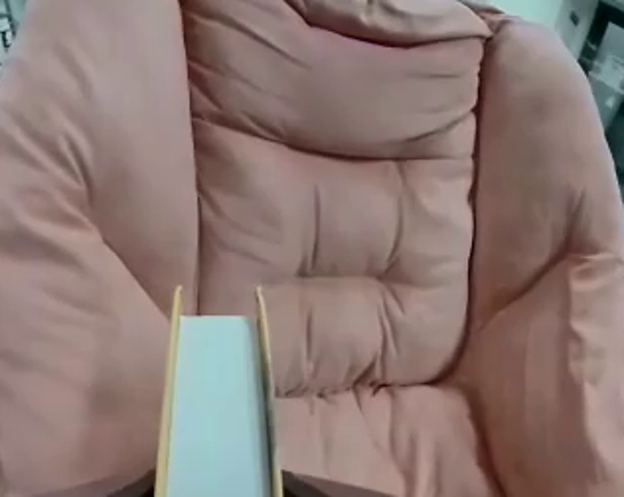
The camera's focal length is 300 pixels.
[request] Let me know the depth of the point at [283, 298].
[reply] 0.321 m
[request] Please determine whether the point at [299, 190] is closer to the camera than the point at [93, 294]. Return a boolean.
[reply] false
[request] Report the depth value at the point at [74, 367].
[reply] 0.115 m
